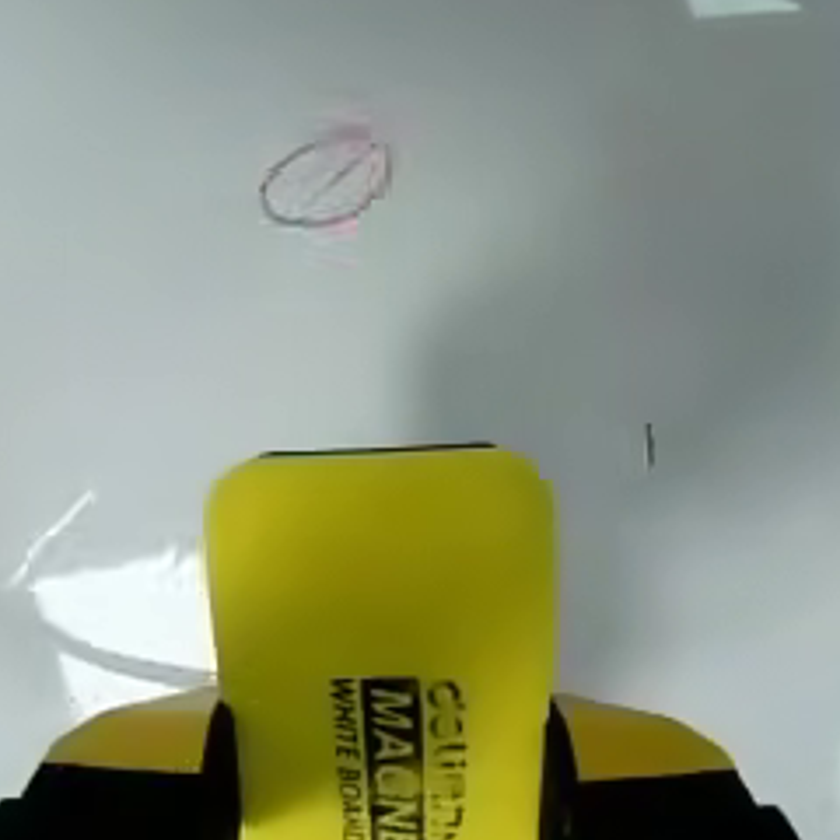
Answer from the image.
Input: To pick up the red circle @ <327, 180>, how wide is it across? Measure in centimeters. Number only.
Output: 3.4
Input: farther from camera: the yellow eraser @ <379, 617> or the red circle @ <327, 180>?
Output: red circle
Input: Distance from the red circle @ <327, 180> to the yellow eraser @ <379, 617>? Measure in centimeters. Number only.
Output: 12.4
